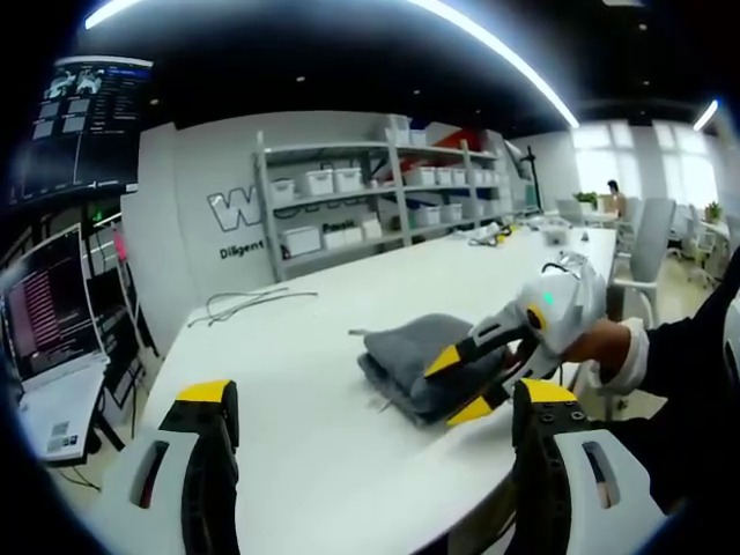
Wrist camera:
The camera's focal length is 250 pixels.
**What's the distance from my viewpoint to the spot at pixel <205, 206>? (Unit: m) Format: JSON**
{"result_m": 2.427}

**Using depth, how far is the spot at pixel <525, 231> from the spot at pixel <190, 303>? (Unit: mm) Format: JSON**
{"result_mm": 3401}

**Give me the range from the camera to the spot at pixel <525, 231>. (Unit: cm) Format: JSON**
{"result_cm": 147.4}

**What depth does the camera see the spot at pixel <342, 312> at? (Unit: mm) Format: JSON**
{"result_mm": 678}

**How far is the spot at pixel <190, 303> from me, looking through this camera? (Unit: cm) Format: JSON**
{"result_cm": 229.4}

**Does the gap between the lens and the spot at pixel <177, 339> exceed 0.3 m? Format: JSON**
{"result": true}

